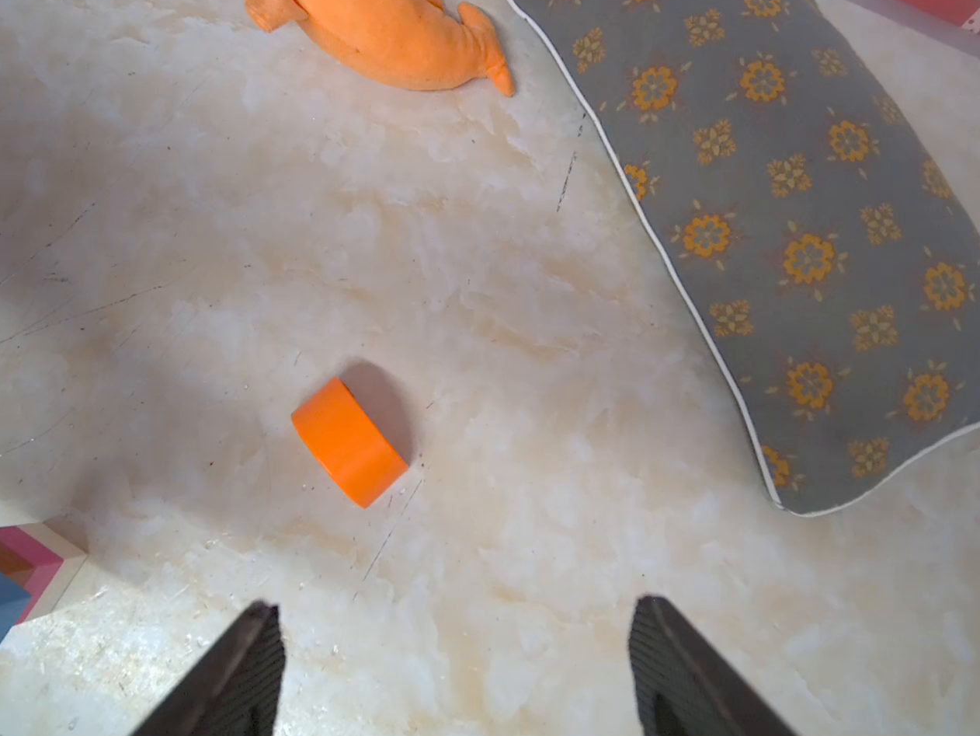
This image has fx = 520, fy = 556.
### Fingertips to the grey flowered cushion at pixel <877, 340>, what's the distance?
~29 centimetres

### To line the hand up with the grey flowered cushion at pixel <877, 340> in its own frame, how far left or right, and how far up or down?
Right by 22 centimetres, then down by 3 centimetres

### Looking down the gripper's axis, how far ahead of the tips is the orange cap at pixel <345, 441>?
~15 centimetres

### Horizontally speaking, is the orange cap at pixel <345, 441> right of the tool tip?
Nope

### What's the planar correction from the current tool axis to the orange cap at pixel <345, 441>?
Left by 5 centimetres, then down by 7 centimetres

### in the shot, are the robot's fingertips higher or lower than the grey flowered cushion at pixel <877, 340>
Lower

